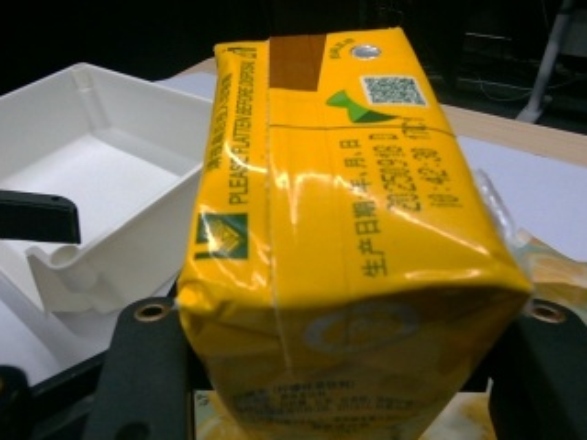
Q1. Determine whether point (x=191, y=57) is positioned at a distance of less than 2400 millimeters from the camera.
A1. Yes.

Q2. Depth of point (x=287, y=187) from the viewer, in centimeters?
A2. 6.7 centimeters.

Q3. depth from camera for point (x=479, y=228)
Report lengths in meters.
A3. 0.060 meters.

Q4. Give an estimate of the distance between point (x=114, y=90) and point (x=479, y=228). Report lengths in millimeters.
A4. 471 millimeters.

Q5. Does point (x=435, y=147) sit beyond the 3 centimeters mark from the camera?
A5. Yes.

